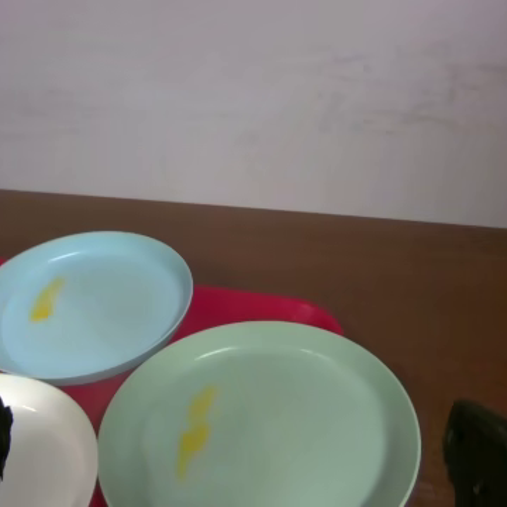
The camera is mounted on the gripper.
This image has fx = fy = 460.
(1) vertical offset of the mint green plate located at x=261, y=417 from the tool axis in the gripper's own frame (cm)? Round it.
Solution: down 15 centimetres
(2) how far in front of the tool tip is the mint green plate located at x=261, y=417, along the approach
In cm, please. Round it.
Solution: 15 centimetres
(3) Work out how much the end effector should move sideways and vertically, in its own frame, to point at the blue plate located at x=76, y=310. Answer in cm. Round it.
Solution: left 13 centimetres; down 14 centimetres
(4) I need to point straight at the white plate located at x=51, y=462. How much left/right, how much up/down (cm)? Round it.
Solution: left 10 centimetres; down 16 centimetres
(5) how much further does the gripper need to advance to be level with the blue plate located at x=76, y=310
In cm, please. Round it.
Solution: 27 centimetres
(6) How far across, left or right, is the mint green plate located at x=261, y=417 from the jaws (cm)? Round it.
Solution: right 2 centimetres
